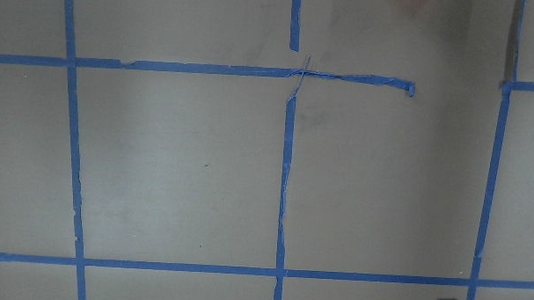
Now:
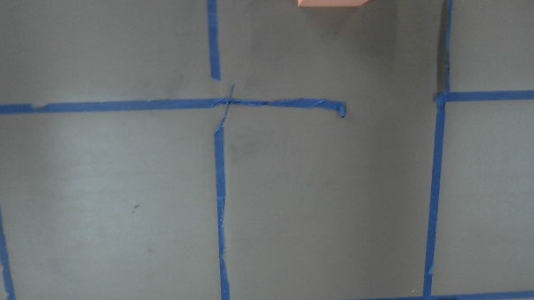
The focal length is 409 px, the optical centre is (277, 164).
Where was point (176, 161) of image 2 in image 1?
[248, 125]
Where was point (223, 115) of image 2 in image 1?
[297, 85]
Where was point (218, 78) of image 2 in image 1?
[296, 50]
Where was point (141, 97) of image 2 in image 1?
[223, 62]
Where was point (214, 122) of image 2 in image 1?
[288, 91]
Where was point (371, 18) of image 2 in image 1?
[447, 4]
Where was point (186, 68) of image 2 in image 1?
[267, 37]
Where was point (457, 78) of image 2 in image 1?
[524, 68]
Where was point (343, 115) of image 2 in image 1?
[411, 95]
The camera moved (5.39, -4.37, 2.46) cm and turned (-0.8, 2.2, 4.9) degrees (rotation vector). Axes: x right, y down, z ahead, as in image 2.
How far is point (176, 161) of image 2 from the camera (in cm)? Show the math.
Match in image 1: (248, 125)
Lens distortion: small
Without the rotation = (248, 125) rotated by (0.8, -2.2, -4.9) degrees = (229, 122)
Shift in x = 229 - 176 = 53 px
Pixels from centre = 229 - 277 = -48 px
Depth = (focal length · move right - pixels from centre · move ahead) / shift = (409 · 5.39 - (-48) · 2.46) / 53 = (2204.51 - (-118.08)) / 53 = 2322.59 / 53 = 43.8 cm
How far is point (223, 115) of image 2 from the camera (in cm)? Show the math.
Match in image 1: (297, 85)
Lens distortion: small
Without the rotation = (297, 85) rotated by (0.8, -2.2, -4.9) degrees = (274, 78)
Shift in x = 274 - 223 = 51 px
Pixels from centre = 274 - 277 = -3 px
Depth = (focal length · move right - pixels from centre · move ahead) / shift = (409 · 5.39 - (-3) · 2.46) / 51 = (2204.51 - (-7.38)) / 51 = 2211.89 / 51 = 43.4 cm
